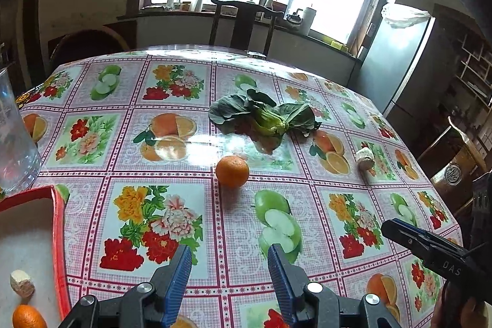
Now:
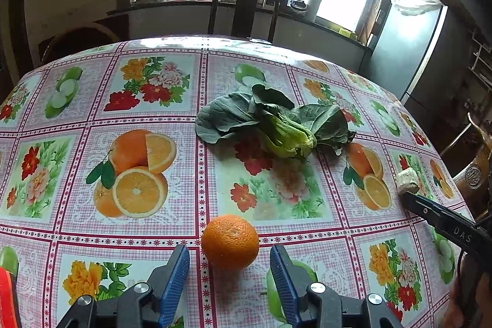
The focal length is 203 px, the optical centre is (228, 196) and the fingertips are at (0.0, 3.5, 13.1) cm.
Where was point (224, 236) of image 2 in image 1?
[229, 163]
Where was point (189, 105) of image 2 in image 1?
[204, 100]
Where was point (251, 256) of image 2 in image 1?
[245, 176]
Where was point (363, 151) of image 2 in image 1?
[327, 136]
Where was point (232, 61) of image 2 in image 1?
[233, 72]
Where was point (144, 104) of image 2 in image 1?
[173, 97]
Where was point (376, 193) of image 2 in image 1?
[337, 164]
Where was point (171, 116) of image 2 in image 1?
[192, 107]
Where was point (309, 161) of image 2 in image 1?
[284, 138]
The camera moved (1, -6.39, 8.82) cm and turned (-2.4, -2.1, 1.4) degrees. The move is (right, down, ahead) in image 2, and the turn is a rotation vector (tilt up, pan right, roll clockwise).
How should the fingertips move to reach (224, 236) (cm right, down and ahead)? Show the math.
Same point in image 1: (229, 163)
Lens distortion: small
Corrected for the turn = (229, 163) rotated by (2.4, 2.1, -1.4) degrees = (236, 154)
Parallax in y = 154 - 236 = -82 px
Pixels from centre = 154 - 196 = -42 px
Depth = (focal length * move down - pixels from centre * move ahead) / parallax = (203 * (-6.39) - (-42) * 8.82) / (-82) = (-1297.17 - (-370.44)) / (-82) = -926.73 / (-82) = 11.3 cm
Right of the camera = (x - centre x) * depth / focal length = (224 - 228) * 11.3 / 203 = -0.2 cm
Down from the camera = (y - centre y) * depth / focal length = (236 - 196) * 11.3 / 203 = 2.2 cm
Offset = (right, down, depth) - fingertips = (-0.2, 2.2, 11.3) - (0.0, 3.5, 13.1) = (-0.2, -1.3, -1.8) cm
If I closed now, would that point be between the fingertips? maybe
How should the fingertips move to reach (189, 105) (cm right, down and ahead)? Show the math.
Same point in image 1: (204, 100)
Lens distortion: small
Corrected for the turn = (204, 100) rotated by (2.4, 2.1, -1.4) degrees = (209, 90)
Parallax in x = 209 - 189 = 20 px
Pixels from centre = 209 - 228 = -19 px
Depth = (focal length * move right - pixels from centre * move ahead) / parallax = (203 * 1 - (-19) * 8.82) / 20 = (203 - (-167.58)) / 20 = 370.58 / 20 = 18.5 cm
Right of the camera ≈ -4.0 cm
Down from the camera ≈ -9.1 cm
Offset = (right, down, depth) - fingertips = (-4.0, -9.1, 18.5) - (0.0, 3.5, 13.1) = (-4.0, -12.6, 5.4) cm
If I closed now, would that point be between the fingertips? no
